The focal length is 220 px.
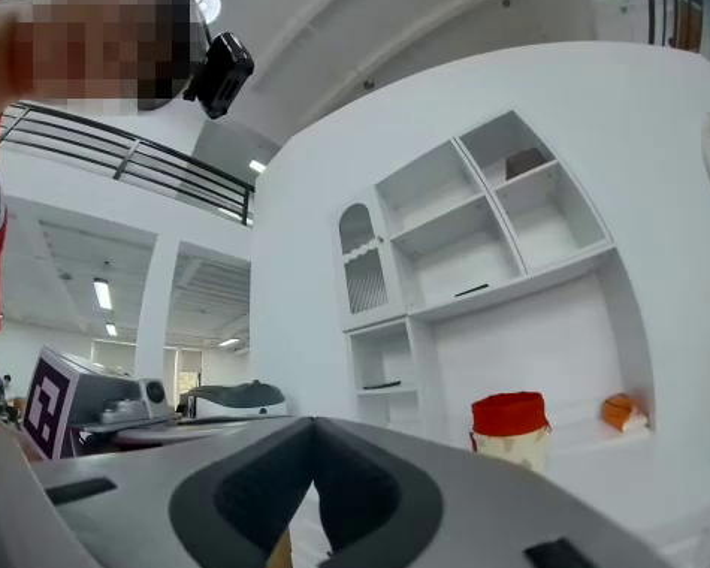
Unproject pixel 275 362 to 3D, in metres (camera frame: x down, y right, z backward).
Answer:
(0.582, -0.578, -1.534)

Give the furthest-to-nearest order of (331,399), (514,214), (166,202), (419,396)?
(166,202) > (331,399) > (514,214) > (419,396)

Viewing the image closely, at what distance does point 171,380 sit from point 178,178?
5.427m

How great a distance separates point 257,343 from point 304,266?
79.4 centimetres

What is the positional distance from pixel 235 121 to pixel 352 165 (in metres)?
2.607

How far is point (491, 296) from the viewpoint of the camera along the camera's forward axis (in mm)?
679

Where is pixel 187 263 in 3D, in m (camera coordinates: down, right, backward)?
(-0.250, -1.802, -2.046)

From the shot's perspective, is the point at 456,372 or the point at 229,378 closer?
the point at 456,372

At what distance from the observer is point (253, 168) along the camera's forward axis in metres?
3.164

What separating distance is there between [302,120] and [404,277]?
3313 millimetres

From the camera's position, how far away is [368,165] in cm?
139.1

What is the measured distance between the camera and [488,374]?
753 millimetres

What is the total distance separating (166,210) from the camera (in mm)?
1554

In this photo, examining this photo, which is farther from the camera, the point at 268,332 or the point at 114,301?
the point at 114,301

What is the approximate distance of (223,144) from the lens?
2.890 metres

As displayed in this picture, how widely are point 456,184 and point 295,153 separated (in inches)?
71.89

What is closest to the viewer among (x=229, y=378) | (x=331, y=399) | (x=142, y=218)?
(x=331, y=399)

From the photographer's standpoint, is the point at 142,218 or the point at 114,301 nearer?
the point at 142,218

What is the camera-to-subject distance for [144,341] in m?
1.140

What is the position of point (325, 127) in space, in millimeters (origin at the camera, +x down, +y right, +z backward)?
(-1472, -239, -1897)

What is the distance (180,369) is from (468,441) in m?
6.834

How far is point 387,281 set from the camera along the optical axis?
2.742 ft

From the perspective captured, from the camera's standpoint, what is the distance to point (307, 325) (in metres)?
1.414
